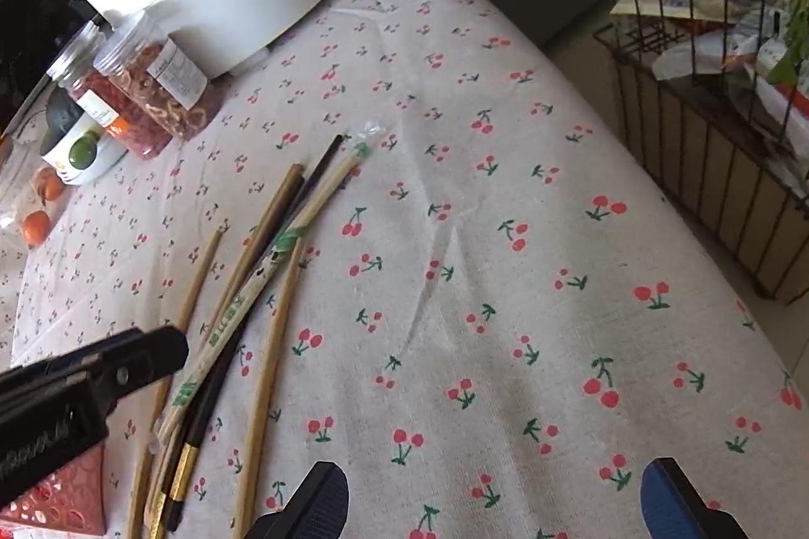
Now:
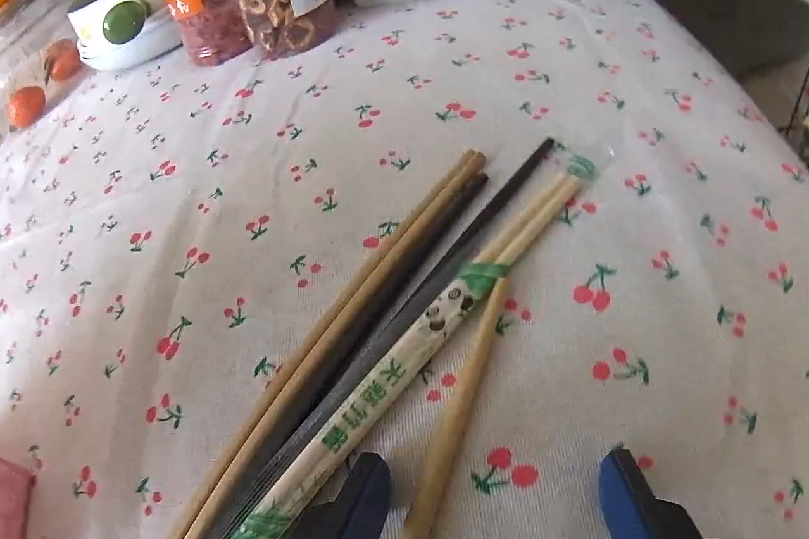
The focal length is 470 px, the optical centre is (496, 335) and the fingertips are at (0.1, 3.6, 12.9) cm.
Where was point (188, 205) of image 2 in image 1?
[158, 256]
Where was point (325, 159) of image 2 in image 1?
[222, 201]
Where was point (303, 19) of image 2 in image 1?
[194, 108]
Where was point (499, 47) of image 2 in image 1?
[317, 75]
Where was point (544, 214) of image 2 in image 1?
[327, 188]
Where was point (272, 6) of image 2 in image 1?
[170, 109]
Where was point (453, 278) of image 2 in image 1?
[279, 245]
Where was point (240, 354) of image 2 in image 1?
[193, 327]
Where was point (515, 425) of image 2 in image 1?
[310, 315]
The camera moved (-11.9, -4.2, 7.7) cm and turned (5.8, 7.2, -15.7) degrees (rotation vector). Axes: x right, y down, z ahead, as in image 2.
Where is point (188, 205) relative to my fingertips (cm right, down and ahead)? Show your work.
Match in image 1: (158, 256)
Lens distortion: too large to triangulate
Depth by eye ≈ 17.1 cm
Right of the camera ≈ -13.8 cm
Down from the camera ≈ -5.8 cm
Offset = (right, down, depth) - fingertips = (-13.8, -5.8, 17.1) - (0.1, 3.6, 12.9) = (-13.9, -9.4, 4.2) cm
Between the fingers? no
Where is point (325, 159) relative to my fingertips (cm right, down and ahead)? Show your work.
Match in image 1: (222, 201)
Lens distortion: too large to triangulate
Depth by eye ≈ 17.9 cm
Right of the camera ≈ -7.3 cm
Down from the camera ≈ -7.4 cm
Offset = (right, down, depth) - fingertips = (-7.3, -7.4, 17.9) - (0.1, 3.6, 12.9) = (-7.4, -11.0, 5.0) cm
Between the fingers? no
